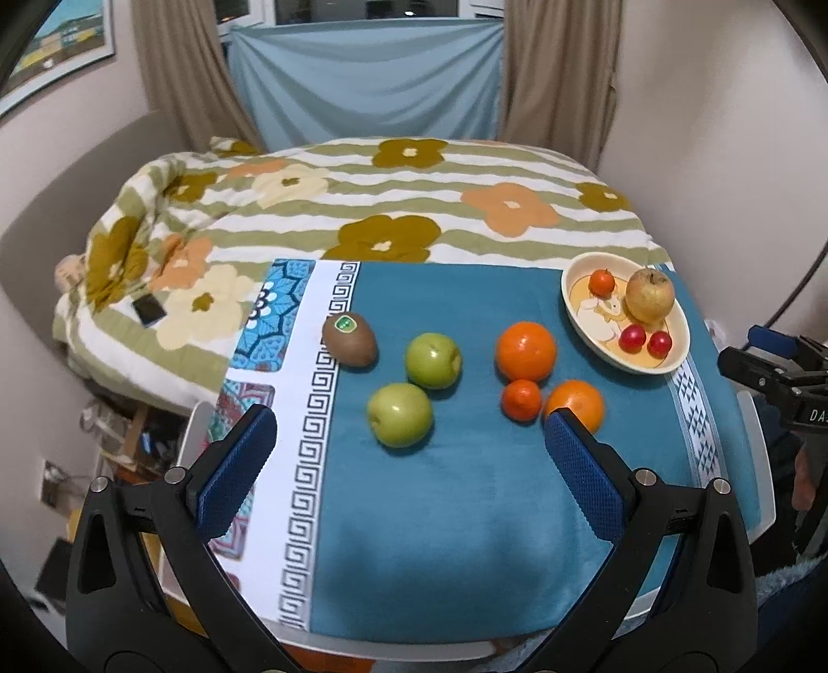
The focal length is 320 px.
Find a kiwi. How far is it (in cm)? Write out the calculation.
Pixel: (350, 339)
Edges: (350, 312), (350, 367)
Size in the image = 367 − 312 = 55 px
Actual size ≈ 5.5 cm
Depth = focal length × actual size ÷ size in the image = 320 × 5.5 ÷ 55 = 32.0 cm
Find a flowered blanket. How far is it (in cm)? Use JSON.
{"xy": [394, 206], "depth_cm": 84.6}
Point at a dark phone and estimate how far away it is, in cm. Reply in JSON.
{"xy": [148, 309], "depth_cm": 61.6}
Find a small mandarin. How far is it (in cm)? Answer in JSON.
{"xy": [520, 399], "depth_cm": 26.2}
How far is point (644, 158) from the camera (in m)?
0.904
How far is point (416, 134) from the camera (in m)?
1.413
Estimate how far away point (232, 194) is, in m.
0.902
